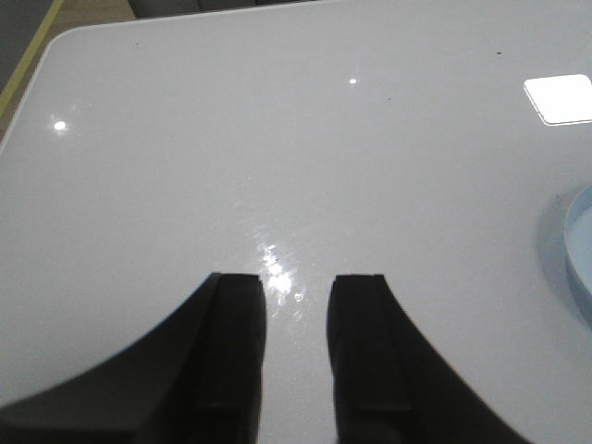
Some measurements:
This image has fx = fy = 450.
Operator: How far is the surface at column 159, row 320 from the surface at column 517, row 143? Measure in cm.
Robot: That's roughly 40.2 centimeters.
Operator: The surface at column 376, row 157 nearer to the lens than the surface at column 19, row 377?
Robot: no
Operator: How far into the scene is the surface at column 517, row 143, counting from the camera? Measure in cm.
Robot: Roughly 48.9 centimeters.
Operator: Which would the camera see as farther away: the surface at column 484, row 26 or the surface at column 203, row 277?
Robot: The surface at column 484, row 26 is farther.
Operator: What is the distance between the camera and the surface at column 159, row 320? Measure in cm.
Robot: That's 39.1 centimeters.
Operator: What distance separates the surface at column 292, row 252 from the camera? Measure in cm.
Robot: 42.6 centimeters, roughly.
